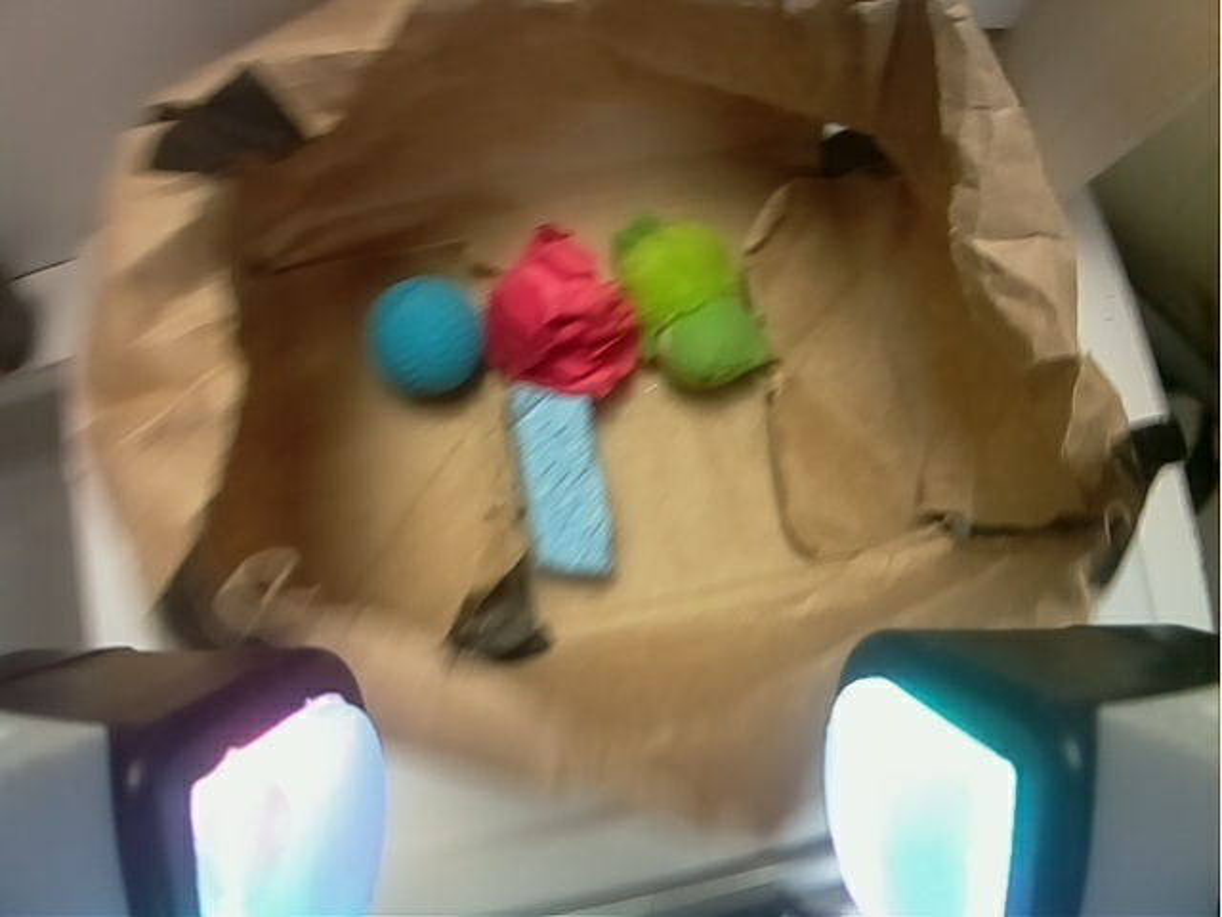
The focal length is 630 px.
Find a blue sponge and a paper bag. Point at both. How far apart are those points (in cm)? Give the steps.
Blue sponge: at (554, 425), depth ≈ 22.9 cm
Paper bag: at (913, 472), depth ≈ 24.4 cm
Offset in the image plane ≈ 14.1 cm
Depth offset = 24.4 - 22.9 = 1.5 cm
Straight-line distance = √(offset in the image plane² + depth offset²) = √(14.1² + 1.5²) = 14.2 cm
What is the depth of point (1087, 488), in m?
0.142
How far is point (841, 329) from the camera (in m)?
0.255
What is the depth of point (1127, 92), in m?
0.202
